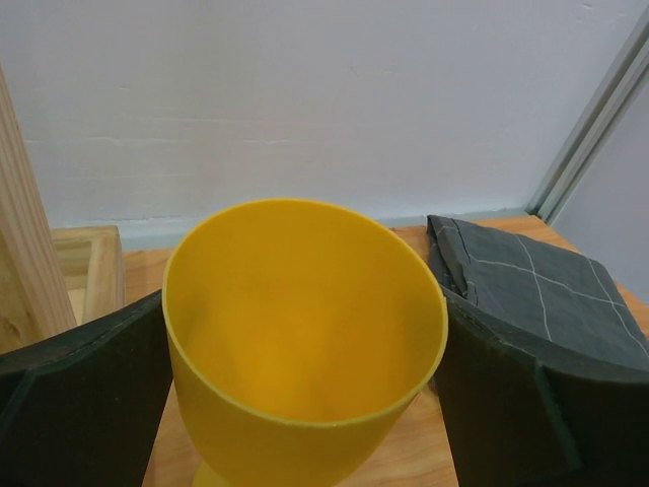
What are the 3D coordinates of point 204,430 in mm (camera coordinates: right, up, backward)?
(-29, -48, -98)

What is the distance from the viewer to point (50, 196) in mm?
324

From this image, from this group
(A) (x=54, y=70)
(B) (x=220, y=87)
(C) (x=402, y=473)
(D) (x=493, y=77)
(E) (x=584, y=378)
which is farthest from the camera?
(D) (x=493, y=77)

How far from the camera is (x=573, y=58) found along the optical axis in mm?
428

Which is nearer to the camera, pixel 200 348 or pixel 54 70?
pixel 200 348

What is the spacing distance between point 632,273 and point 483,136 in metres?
0.25

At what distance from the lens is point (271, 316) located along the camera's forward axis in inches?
6.16

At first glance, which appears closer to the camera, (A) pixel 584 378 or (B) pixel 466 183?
(A) pixel 584 378

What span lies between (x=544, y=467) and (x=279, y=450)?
53 mm

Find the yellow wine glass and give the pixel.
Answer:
[294,406]

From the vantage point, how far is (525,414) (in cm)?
7.5

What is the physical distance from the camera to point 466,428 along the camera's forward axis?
4.12 inches

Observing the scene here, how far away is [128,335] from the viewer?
10.3 centimetres

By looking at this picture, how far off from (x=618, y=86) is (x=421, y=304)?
0.50 meters

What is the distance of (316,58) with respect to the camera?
1.084 feet

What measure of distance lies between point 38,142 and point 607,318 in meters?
0.50

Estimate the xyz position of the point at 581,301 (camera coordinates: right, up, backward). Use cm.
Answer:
(23.8, -5.6, -35.8)

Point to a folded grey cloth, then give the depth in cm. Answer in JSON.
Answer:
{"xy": [527, 284], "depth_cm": 34.8}

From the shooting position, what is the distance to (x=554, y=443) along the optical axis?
0.217ft
